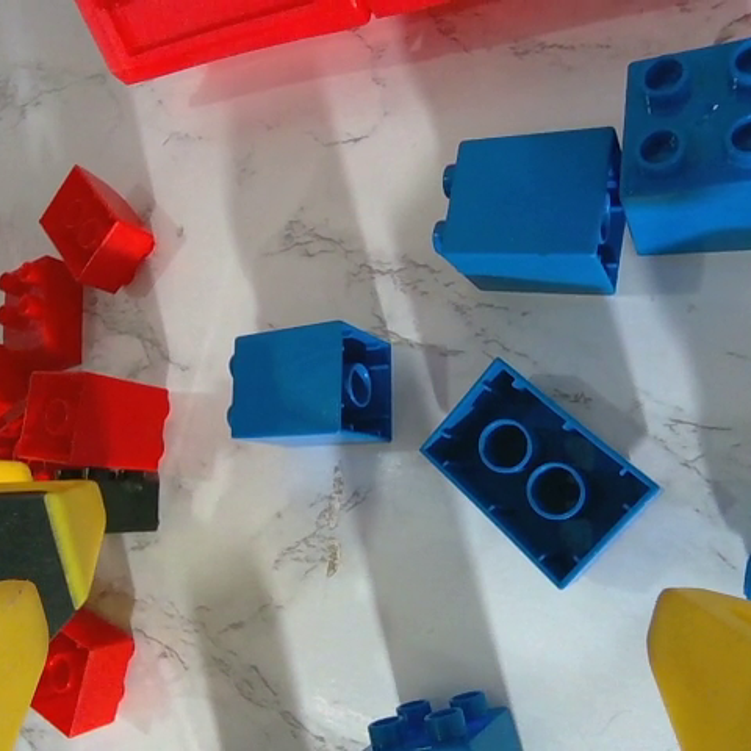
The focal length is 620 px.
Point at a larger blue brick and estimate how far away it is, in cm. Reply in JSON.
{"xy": [711, 140], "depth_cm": 12.2}
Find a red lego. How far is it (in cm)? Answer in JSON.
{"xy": [102, 241], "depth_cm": 24.6}
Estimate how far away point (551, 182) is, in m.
0.146
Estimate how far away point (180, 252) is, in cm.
25.6
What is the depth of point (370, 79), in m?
0.220
